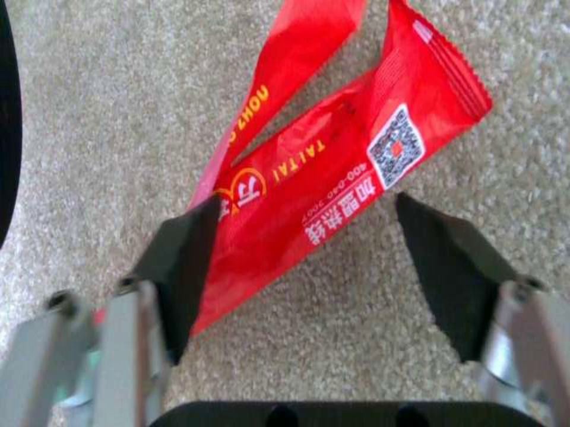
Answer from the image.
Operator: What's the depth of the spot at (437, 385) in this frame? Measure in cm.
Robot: 11.9 centimetres.
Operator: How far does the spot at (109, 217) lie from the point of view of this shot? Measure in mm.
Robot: I'd estimate 204 millimetres.
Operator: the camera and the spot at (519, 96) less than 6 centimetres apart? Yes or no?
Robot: No.
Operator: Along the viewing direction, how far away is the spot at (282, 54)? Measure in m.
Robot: Estimated at 0.142 metres.
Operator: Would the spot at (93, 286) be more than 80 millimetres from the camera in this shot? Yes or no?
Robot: Yes.
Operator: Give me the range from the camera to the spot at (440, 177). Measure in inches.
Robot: Roughly 4.9 inches from the viewpoint.
